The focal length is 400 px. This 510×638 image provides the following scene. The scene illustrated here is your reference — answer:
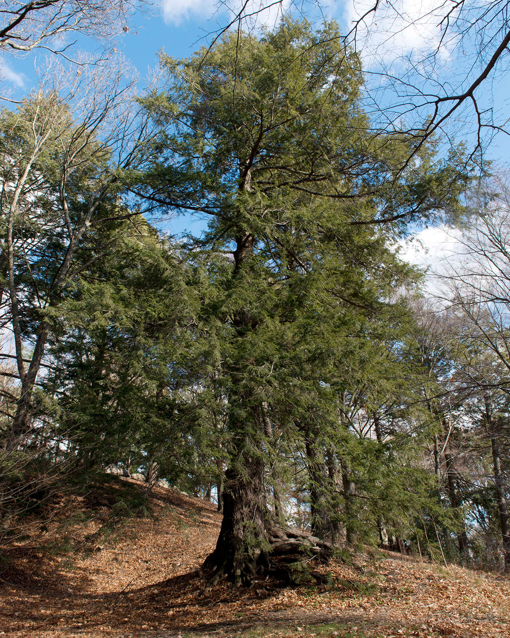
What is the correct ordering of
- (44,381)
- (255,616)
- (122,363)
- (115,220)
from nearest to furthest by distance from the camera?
(255,616)
(122,363)
(44,381)
(115,220)

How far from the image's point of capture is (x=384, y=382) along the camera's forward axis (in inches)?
267

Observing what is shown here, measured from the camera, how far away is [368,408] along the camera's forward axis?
7.62 meters

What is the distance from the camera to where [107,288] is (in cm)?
655

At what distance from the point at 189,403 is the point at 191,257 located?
2850 mm

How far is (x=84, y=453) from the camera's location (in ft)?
22.1

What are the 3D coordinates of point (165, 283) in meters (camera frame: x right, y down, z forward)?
(-1.67, -0.66, 7.48)

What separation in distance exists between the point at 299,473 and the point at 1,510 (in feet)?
18.5

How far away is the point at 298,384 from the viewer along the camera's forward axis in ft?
19.9

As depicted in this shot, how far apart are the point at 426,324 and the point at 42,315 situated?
12.3 metres

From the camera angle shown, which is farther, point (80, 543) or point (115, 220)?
point (115, 220)

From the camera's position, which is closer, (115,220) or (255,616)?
(255,616)

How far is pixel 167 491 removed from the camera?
59.4 ft

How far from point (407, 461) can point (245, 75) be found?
8.39 metres

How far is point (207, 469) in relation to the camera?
18.3ft

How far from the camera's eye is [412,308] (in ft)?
30.5

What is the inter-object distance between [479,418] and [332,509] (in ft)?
38.2

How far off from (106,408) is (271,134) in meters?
6.66

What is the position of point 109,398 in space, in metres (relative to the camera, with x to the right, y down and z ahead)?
(-2.38, 1.31, 6.58)

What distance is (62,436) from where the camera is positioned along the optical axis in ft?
23.3

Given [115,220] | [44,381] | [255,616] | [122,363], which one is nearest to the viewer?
[255,616]

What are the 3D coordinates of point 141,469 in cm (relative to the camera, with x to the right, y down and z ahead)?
(-189, 249, 668)

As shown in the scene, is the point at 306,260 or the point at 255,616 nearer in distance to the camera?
the point at 255,616
